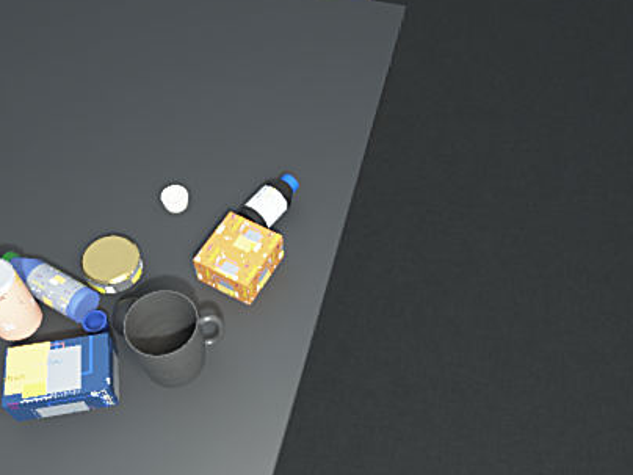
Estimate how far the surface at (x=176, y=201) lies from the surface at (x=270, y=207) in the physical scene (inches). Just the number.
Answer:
6.5
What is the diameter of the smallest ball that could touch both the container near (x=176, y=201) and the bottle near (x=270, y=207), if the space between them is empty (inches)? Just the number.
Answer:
3.5
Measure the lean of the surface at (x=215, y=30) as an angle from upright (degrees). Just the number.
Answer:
90
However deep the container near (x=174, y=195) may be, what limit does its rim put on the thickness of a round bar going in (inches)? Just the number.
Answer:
1.3
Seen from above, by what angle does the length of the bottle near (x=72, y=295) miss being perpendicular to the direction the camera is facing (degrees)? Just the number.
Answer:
30
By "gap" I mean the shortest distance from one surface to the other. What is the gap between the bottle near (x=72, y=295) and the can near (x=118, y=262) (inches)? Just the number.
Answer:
0.4
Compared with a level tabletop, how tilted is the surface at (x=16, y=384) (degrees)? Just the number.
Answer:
0
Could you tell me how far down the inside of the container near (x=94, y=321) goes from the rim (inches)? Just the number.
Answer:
0.7
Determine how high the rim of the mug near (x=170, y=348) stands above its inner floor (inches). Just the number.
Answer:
4.1
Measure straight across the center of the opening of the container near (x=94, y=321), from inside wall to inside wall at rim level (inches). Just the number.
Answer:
1.1
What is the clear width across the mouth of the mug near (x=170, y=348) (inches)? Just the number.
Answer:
3.6
